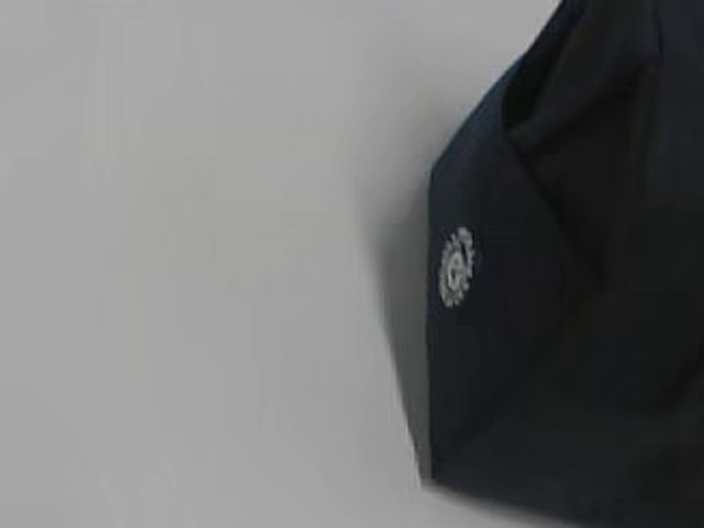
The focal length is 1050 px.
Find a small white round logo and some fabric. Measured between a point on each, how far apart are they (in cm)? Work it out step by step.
Small white round logo: pixel (460, 256), depth ≈ 43.6 cm
Fabric: pixel (666, 198), depth ≈ 33.4 cm
Gap across the image ≈ 4.7 cm
Depth gap = 43.6 − 33.4 = 10.2 cm
Straight-line distance = √(gap across the image² + depth gap²) = √(4.7² + 10.2²) = 11.2 cm
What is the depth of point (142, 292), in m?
0.482
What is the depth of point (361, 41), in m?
0.632
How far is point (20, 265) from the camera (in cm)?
48.4
